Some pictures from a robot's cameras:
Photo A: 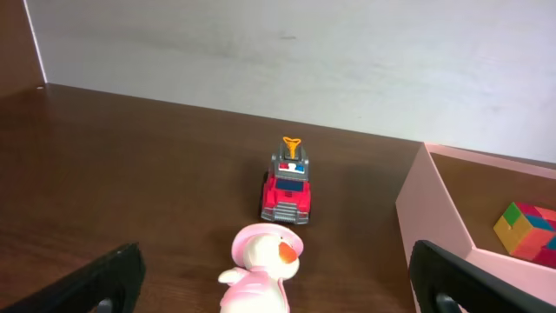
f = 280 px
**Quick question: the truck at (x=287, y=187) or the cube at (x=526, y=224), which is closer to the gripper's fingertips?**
The truck.

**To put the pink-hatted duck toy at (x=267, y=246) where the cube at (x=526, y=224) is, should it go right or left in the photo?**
Right.

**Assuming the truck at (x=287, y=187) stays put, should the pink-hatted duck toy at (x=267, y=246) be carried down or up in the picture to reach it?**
Up.

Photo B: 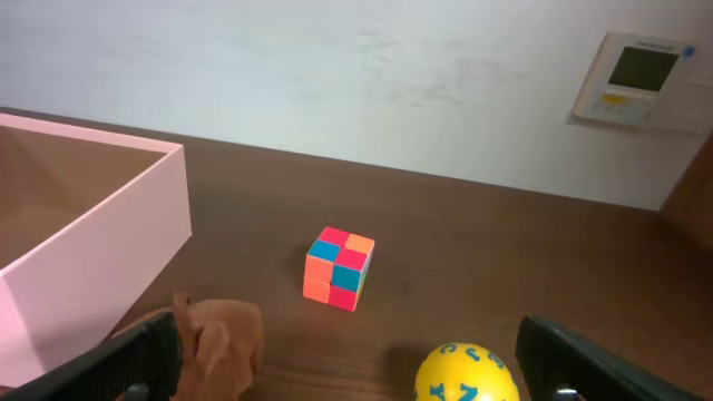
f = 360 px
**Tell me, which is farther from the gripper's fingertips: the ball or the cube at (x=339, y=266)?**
The cube.

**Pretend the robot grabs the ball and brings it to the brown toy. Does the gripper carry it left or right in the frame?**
Left.

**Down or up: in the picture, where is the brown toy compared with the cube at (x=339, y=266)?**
Down.

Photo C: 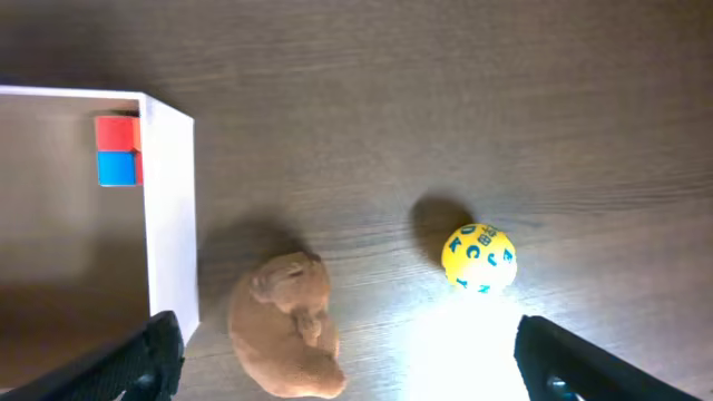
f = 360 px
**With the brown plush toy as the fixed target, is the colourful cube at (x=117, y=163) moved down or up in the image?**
Down.

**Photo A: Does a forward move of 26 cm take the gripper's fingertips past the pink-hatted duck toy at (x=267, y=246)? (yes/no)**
Yes.

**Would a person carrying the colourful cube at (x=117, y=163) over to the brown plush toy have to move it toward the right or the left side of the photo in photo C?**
Right.

